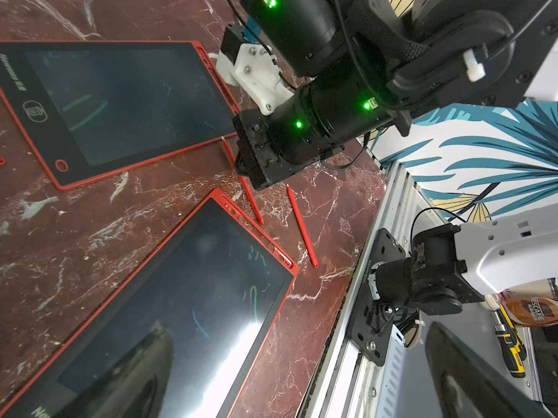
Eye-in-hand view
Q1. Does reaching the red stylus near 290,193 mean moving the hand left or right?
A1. Left

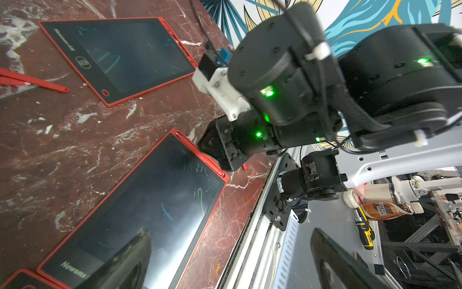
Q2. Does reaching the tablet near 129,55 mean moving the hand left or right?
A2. Left

